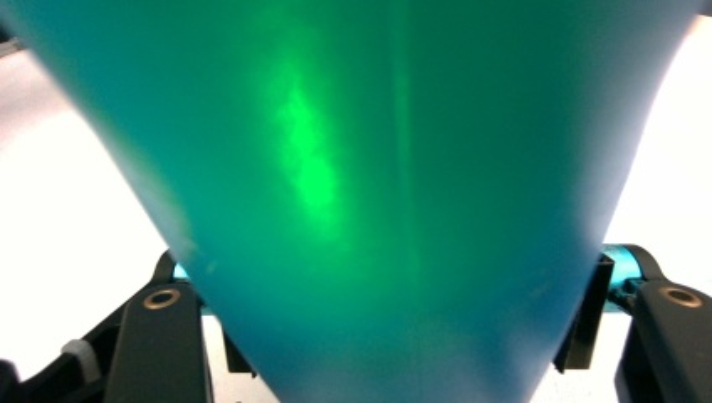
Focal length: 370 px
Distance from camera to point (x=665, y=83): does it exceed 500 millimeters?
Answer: no
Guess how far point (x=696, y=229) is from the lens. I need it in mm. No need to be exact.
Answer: 157
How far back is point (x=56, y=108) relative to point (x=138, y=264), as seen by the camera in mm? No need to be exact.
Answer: 129
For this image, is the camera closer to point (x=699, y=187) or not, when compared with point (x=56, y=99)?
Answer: yes
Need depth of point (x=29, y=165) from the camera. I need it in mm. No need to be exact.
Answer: 259
